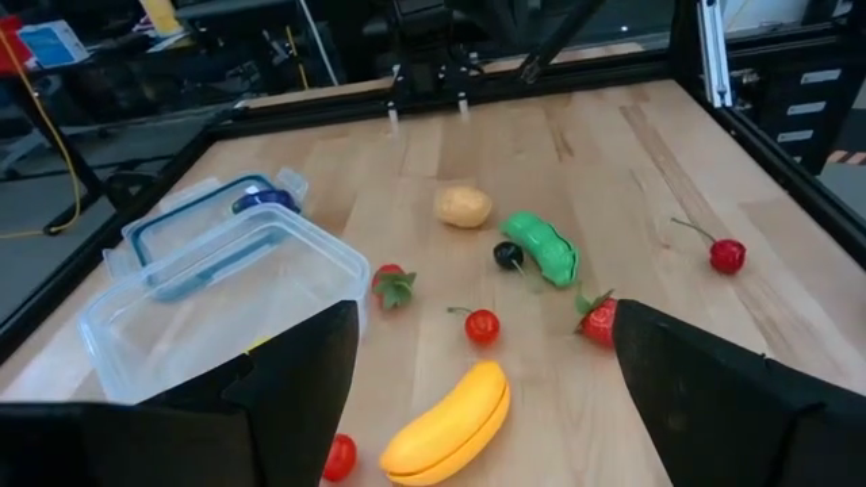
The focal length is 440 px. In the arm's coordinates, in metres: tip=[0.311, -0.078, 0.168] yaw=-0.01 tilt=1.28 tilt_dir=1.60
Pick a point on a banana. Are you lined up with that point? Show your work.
Banana: at (443, 438)
Spot straight below the gripper: below the picture
Gap right in the picture ~ -0.026 m
Gap up in the picture ~ 0.054 m
Picture right, in the arm's axes = (cos(yaw), sin(yaw)) = (cos(-0.01), sin(-0.01)) = (1.000, -0.010)
Picture up, in the arm's axes = (-sin(yaw), cos(yaw)) = (0.010, 1.000)
Move = gap right * picture right + gap up * picture up = -0.026 * (1.000, -0.010) + 0.054 * (0.010, 1.000) = (-0.025, 0.054) m
Goal = tip + move = (0.311, -0.078) + (-0.025, 0.054) = (0.286, -0.024) m
Distance to move = sqrt((-0.025)**2 + 0.054**2) = 0.060 m
Lined up (within 0.02 m)? 0.060 >= 0.02, so no
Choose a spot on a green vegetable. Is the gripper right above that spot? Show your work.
Green vegetable: at (531, 232)
Spot straight below the gripper: below the picture
Gap right in the picture ~ 0.051 m
Gap up in the picture ~ 0.229 m
Picture right, in the arm's axes = (cos(yaw), sin(yaw)) = (cos(-0.01), sin(-0.01)) = (1.000, -0.010)
Picture up, in the arm's axes = (-sin(yaw), cos(yaw)) = (0.010, 1.000)
Move = gap right * picture right + gap up * picture up = 0.051 * (1.000, -0.010) + 0.229 * (0.010, 1.000) = (0.053, 0.228) m
Goal = tip + move = (0.311, -0.078) + (0.053, 0.228) = (0.364, 0.150) m
Distance to move = sqrt(0.053**2 + 0.228**2) = 0.234 m
Lined up (within 0.02 m)? 0.234 >= 0.02, so no
